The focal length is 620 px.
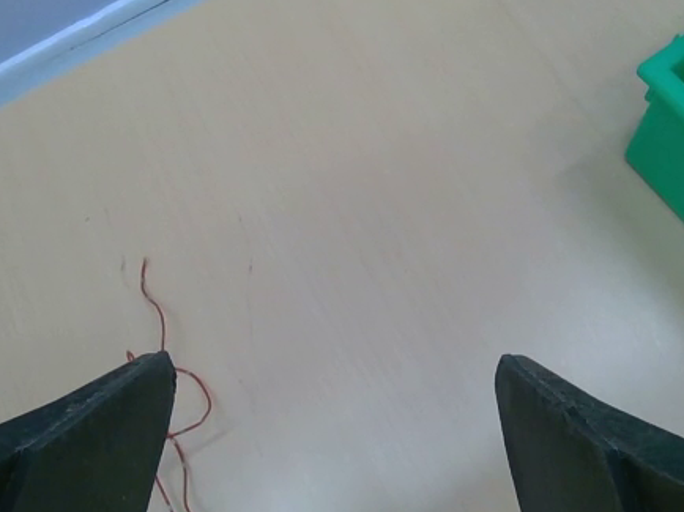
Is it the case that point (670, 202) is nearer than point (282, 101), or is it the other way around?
point (670, 202)

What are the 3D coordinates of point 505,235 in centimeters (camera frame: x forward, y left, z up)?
(34.2, -9.1, 1.1)

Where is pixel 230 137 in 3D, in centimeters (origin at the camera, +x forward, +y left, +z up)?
(39.2, 6.9, 7.3)

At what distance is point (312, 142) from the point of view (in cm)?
38.2

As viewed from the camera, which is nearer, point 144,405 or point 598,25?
point 144,405

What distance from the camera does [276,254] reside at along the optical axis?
14.13 inches

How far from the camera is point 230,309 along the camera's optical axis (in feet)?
1.15

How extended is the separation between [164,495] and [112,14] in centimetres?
32.5

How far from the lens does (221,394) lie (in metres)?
0.33

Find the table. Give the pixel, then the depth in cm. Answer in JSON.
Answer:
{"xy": [369, 148], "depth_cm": 37.4}

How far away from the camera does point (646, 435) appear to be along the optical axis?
90 mm

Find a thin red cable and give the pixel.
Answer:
[188, 429]

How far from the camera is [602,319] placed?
318 millimetres

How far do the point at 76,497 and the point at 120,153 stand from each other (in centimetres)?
33.3

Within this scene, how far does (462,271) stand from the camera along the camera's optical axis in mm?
338

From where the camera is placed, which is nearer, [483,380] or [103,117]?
[483,380]

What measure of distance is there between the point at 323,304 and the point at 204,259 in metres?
0.08

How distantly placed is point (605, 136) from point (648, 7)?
0.09 m

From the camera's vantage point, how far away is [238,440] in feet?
1.06
